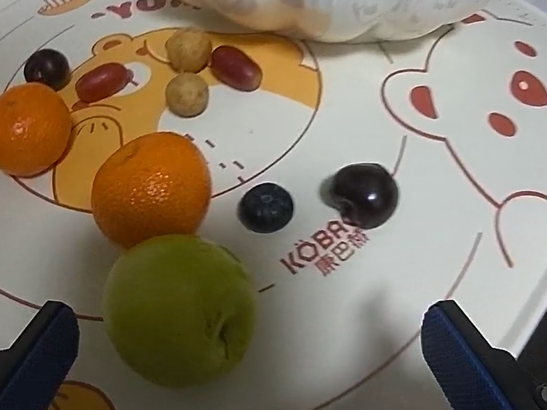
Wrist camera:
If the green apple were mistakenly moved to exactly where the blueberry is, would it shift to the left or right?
right

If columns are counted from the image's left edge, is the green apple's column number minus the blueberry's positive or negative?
negative

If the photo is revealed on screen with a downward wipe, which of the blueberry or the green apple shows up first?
the blueberry

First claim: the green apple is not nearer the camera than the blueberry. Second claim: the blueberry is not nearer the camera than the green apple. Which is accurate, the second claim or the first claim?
the second claim

